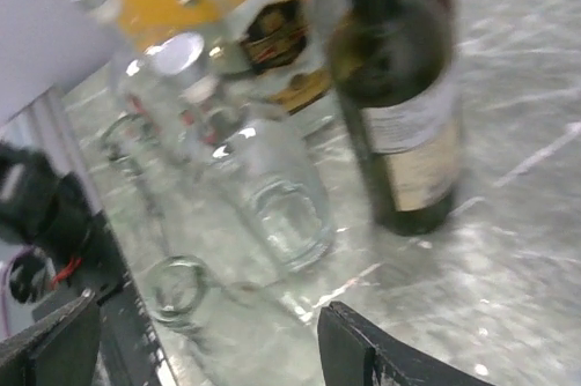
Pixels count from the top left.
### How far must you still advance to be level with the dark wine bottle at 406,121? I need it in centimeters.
approximately 17.1 centimeters

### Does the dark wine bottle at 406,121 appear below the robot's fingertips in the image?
no

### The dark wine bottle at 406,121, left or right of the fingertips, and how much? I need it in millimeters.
right 112 millimeters

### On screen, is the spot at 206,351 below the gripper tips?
yes

